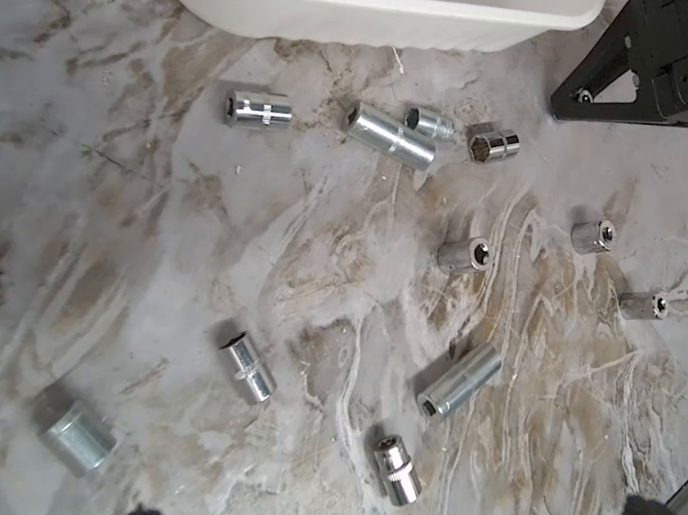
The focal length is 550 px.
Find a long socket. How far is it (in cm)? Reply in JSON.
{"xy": [479, 366], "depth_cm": 28.1}
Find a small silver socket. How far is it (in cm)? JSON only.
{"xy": [593, 237], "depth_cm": 35.1}
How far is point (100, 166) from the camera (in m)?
0.206
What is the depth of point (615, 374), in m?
0.371
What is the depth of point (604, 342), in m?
0.368
